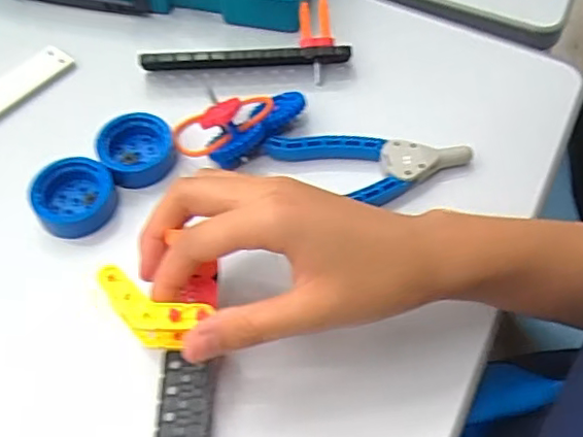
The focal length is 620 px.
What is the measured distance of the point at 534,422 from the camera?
0.396 meters

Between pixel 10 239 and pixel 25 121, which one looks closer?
pixel 10 239

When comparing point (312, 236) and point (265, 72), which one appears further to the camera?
point (265, 72)

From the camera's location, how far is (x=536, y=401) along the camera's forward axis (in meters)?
0.400

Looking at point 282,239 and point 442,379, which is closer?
point 282,239

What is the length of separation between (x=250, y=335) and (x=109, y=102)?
0.792 ft

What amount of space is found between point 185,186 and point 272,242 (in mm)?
54

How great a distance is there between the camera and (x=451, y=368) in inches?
13.09

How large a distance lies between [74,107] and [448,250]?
28.4 centimetres

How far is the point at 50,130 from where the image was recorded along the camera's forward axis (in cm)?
43.1

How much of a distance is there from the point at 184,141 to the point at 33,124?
107mm

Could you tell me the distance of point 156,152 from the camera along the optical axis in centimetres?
40.8

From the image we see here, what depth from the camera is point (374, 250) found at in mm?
279

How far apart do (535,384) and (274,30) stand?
31.6 centimetres

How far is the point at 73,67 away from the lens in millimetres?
455

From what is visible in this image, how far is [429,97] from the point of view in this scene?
1.502 ft

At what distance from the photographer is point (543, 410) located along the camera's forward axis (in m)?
0.401

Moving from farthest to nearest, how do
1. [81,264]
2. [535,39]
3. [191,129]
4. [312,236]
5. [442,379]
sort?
[535,39]
[191,129]
[81,264]
[442,379]
[312,236]

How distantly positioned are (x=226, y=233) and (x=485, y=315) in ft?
0.521

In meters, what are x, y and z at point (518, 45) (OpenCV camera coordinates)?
(0.172, -0.131, 0.471)

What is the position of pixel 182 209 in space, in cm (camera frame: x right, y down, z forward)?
(-5.2, -0.4, 29.9)

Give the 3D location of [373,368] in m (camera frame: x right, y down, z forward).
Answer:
(0.044, 0.080, 0.332)

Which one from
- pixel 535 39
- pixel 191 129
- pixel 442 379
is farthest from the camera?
pixel 535 39
